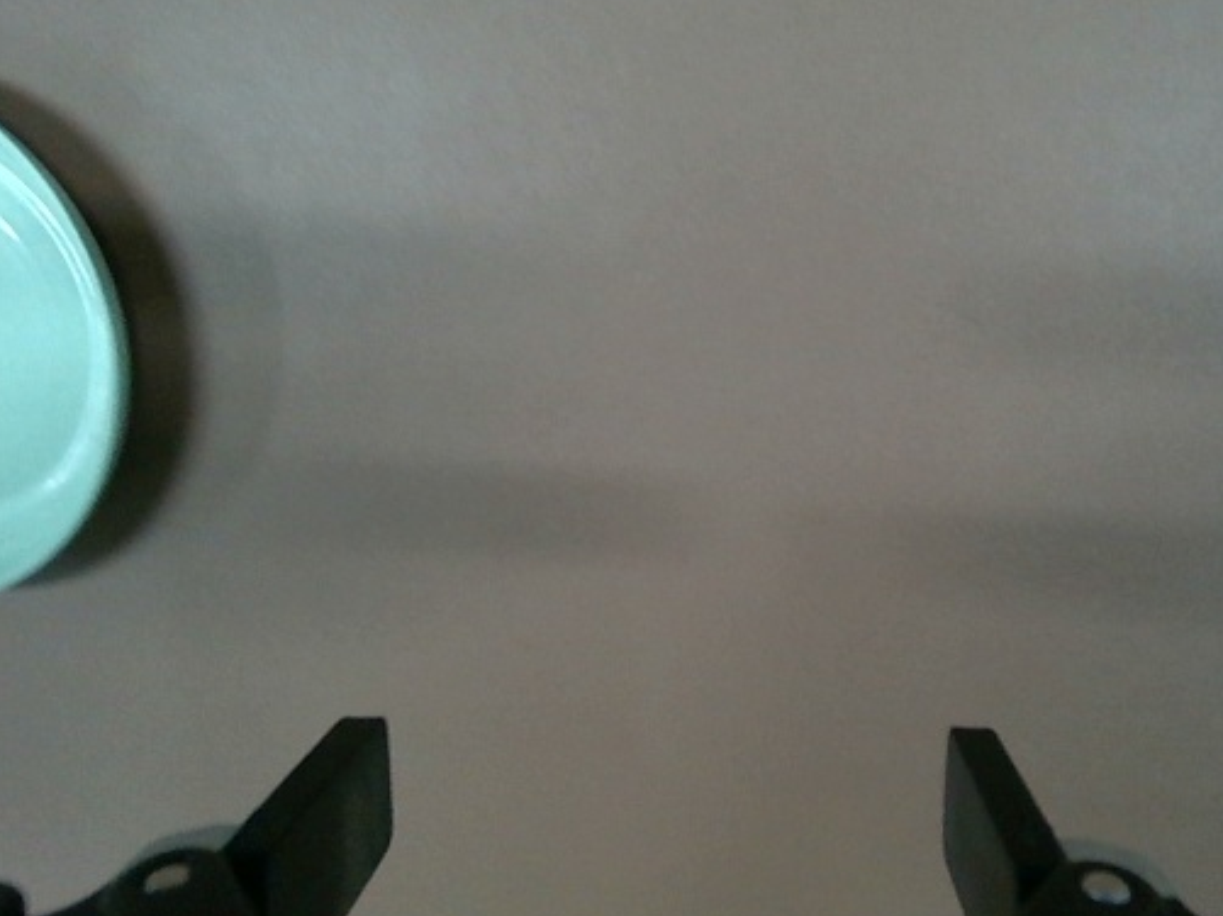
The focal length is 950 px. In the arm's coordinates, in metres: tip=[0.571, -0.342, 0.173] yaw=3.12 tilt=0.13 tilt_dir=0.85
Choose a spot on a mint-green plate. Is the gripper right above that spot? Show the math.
Mint-green plate: at (35, 369)
Where the gripper would land: (741, 494)
Error right in the image ~ -0.260 m
Error up in the image ~ 0.050 m
Image right, in the arm's axes = (cos(yaw), sin(yaw)) = (cos(3.12), sin(3.12)) = (-1.000, 0.022)
Image up, in the arm's axes = (-sin(yaw), cos(yaw)) = (-0.022, -1.000)
Move = error right * image right + error up * image up = -0.260 * (-1.000, 0.022) + 0.050 * (-0.022, -1.000) = (0.259, -0.056) m
New position = tip + move = (0.571, -0.342) + (0.259, -0.056) = (0.830, -0.398) m
Distance to move = sqrt(0.259**2 + (-0.056)**2) = 0.265 m
Lined up (within 0.02 m)? 0.265 >= 0.02, so no
